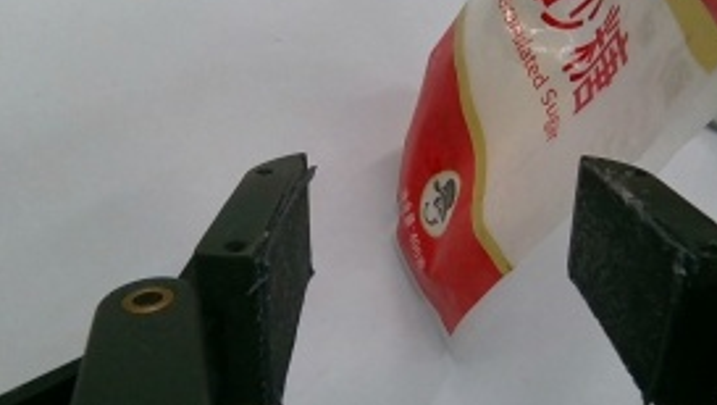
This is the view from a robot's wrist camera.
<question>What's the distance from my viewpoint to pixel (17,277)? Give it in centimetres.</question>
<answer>18.4 cm.</answer>
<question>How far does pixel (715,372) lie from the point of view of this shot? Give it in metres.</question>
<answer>0.075 m.</answer>
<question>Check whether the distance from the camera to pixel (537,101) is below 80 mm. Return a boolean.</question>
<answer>False</answer>
